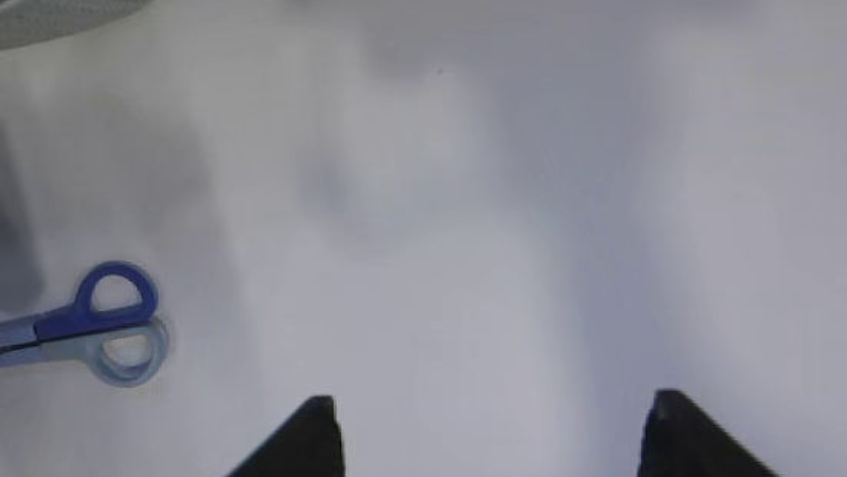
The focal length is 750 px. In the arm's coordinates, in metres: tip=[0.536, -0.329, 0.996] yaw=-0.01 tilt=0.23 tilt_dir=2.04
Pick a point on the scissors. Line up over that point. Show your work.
Scissors: pixel (77, 331)
Going straight down, the gripper lands at: (528, 213)
Error right in the picture ≈ -0.190 m
Error up in the picture ≈ -0.052 m
Picture right, in the arm's axes = (cos(yaw), sin(yaw)) = (cos(-0.01), sin(-0.01)) = (1.000, -0.010)
Picture up, in the arm's axes = (-sin(yaw), cos(yaw)) = (0.010, 1.000)
Move = error right × picture right + error up × picture up = -0.190 × (1.000, -0.010) + (-0.052) × (0.010, 1.000) = (-0.191, -0.050) m
New position = tip + move = (0.536, -0.329) + (-0.191, -0.050) = (0.345, -0.379) m
Distance to move = √((-0.191)² + (-0.050)²) = 0.197 m
Already lined up (within 0.02 m)? 0.197 ≥ 0.02, so no
